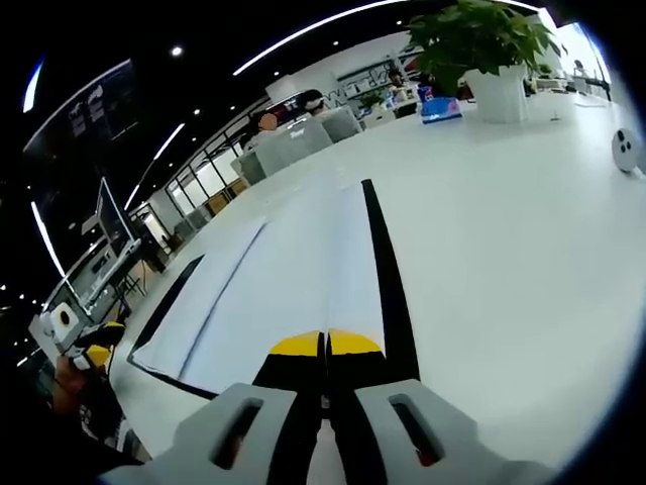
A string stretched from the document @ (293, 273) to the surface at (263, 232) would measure 6.8 in.
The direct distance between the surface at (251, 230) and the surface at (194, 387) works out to 12.3 in.
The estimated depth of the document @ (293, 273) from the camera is 8.2 in.
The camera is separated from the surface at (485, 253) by 4.5 in.
